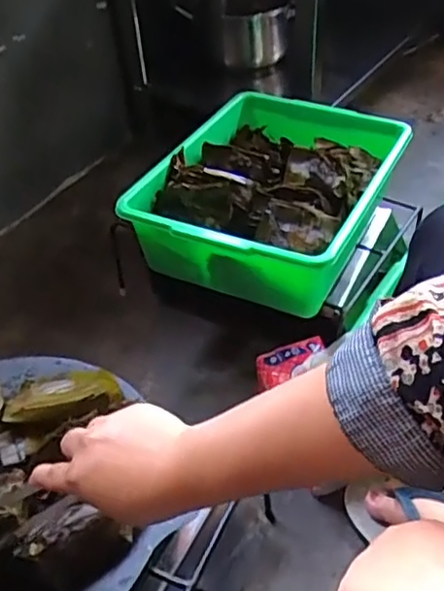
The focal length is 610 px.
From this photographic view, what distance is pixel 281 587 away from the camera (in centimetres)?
71.6

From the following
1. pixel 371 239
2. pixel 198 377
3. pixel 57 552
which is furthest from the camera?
pixel 371 239

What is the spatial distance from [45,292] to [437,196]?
2.719 ft

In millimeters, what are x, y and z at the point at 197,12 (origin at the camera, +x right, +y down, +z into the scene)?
(-56, -658, 1386)

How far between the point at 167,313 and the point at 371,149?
44.5 centimetres

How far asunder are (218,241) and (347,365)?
1.227 ft

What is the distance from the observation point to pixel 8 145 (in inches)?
48.17

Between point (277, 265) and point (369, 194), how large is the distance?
0.19m

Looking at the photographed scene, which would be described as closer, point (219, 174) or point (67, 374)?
point (67, 374)

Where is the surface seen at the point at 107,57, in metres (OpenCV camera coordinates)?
(-0.246, -0.514, 1.308)

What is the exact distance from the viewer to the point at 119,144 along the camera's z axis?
55.39 inches

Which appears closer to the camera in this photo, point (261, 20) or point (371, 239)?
point (371, 239)

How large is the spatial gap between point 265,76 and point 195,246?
33.63 inches

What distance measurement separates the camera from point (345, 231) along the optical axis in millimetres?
743

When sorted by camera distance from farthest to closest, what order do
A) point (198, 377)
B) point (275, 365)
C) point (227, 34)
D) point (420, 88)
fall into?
1. point (420, 88)
2. point (227, 34)
3. point (198, 377)
4. point (275, 365)

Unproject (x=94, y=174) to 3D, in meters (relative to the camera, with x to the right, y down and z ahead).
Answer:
(-0.287, -0.277, 1.391)

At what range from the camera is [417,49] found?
183.9cm

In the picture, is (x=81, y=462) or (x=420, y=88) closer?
(x=81, y=462)

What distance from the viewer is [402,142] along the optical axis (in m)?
0.91

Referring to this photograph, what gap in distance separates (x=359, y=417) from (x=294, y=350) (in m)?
0.48

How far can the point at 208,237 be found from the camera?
2.462 feet

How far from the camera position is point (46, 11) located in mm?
1177

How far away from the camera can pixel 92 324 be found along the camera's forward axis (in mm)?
991
